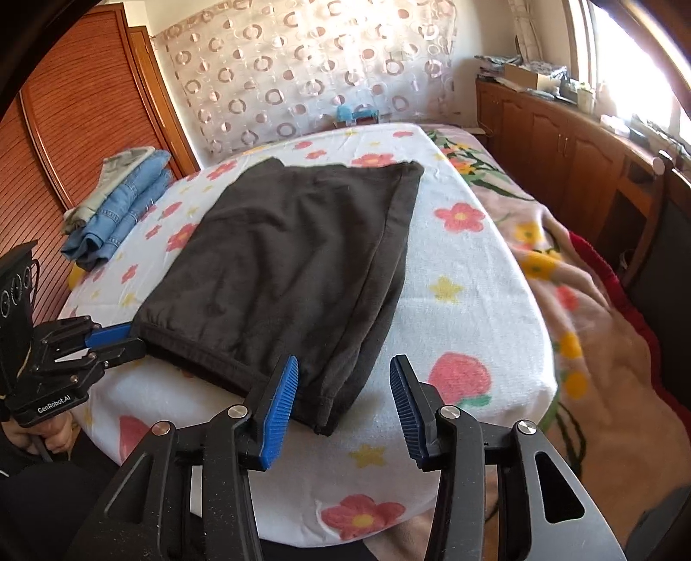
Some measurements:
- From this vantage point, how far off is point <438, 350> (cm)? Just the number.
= 13.8
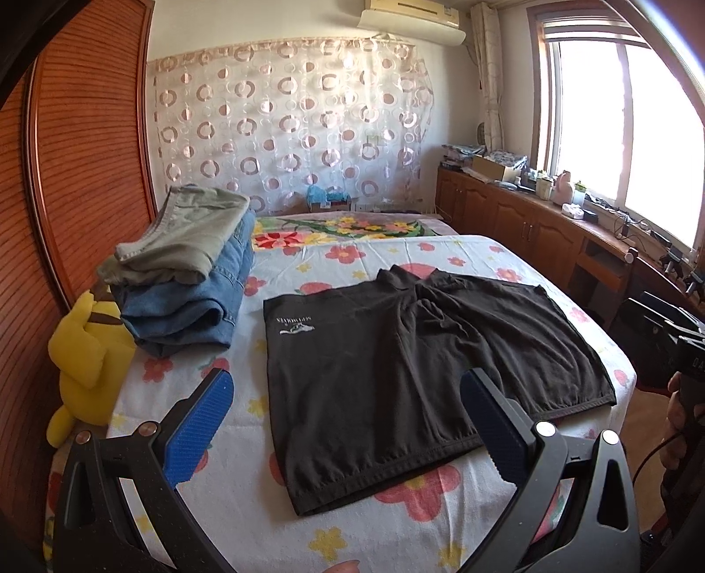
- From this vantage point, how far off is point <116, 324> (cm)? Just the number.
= 41.5
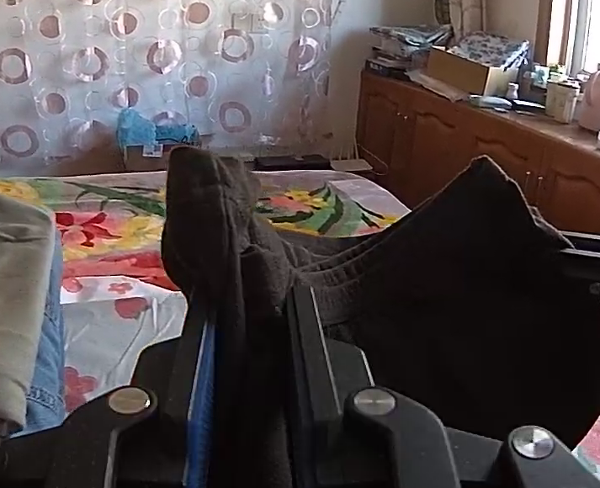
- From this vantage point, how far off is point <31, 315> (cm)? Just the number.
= 27.3
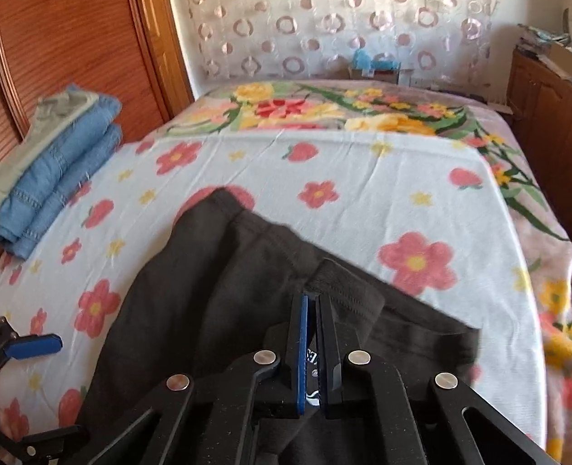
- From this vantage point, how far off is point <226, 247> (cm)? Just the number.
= 21.2
